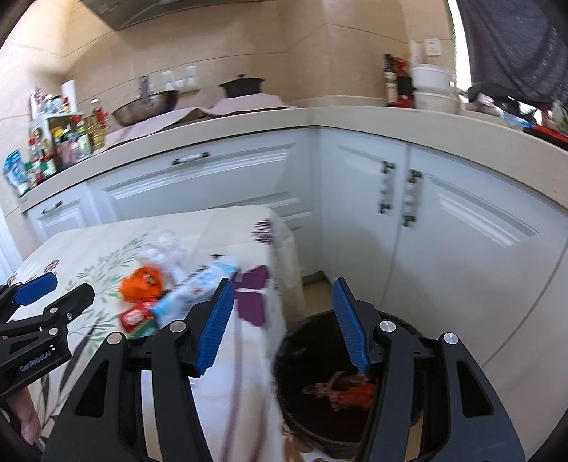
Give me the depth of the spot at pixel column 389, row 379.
About 0.050 m.
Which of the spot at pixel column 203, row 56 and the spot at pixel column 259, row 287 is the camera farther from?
The spot at pixel column 203, row 56 is farther.
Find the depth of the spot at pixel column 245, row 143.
Depth: 0.645 m.
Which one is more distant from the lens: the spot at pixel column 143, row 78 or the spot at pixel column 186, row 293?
The spot at pixel column 143, row 78, by depth.
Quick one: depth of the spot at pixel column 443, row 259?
It's 0.342 m away.
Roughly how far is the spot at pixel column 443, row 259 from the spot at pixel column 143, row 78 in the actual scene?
approx 0.852 m
